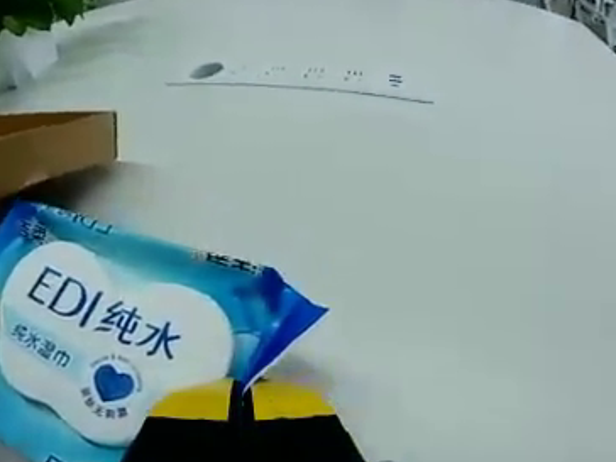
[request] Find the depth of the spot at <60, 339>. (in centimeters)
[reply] 11.5 cm
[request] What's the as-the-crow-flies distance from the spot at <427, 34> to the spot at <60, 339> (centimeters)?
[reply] 51.3 cm
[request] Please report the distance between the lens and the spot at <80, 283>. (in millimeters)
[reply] 132 mm
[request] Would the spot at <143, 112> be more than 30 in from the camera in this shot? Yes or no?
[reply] no
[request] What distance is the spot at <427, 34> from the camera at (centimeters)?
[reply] 41.9 cm
